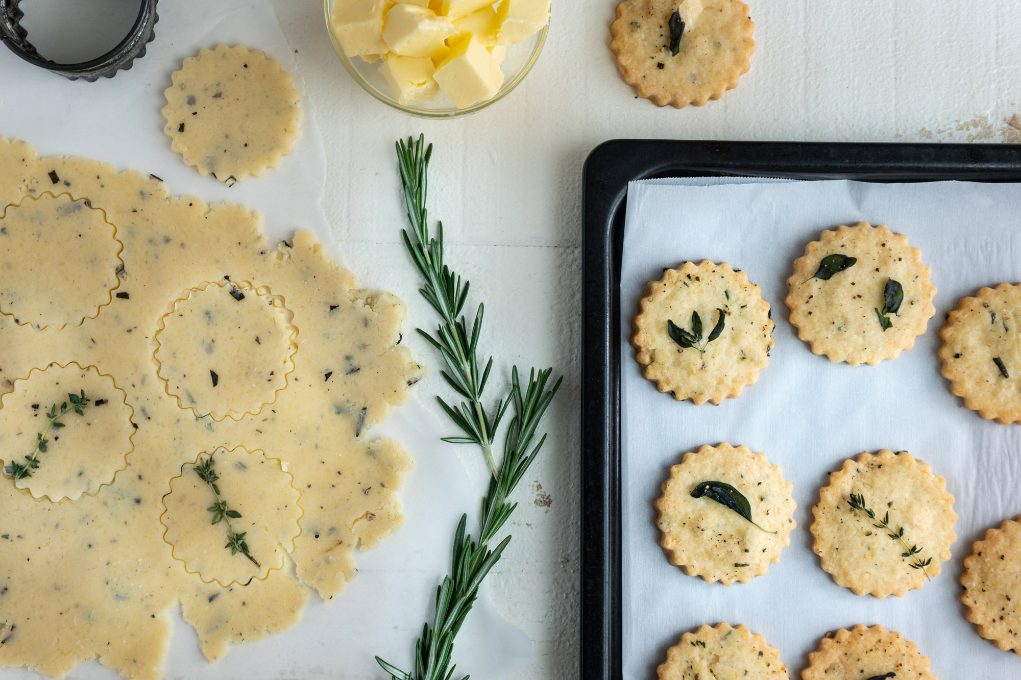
Do you know how wide the butter cube at <468, 73> is? Report lengths in cm.
Answer:
2.4
How long is the sage leaf at <727, 499> from one end to the other? Report lengths in cm.
Answer:
3.5
How far is the butter cube at <468, 73> from me, looking through this camera? Report lengths in cm.
Answer:
29.4
What's the distance from my viewpoint to the sage leaf at <727, 499>? Report lengths in cm.
Answer:
30.6
